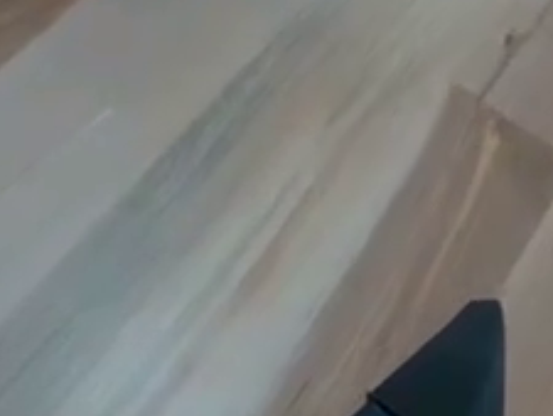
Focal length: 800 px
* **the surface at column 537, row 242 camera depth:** 202 mm
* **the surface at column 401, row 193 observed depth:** 206 mm
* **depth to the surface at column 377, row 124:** 213 mm
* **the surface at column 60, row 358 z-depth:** 189 mm
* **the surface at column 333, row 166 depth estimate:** 208 mm
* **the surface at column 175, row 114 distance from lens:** 212 mm
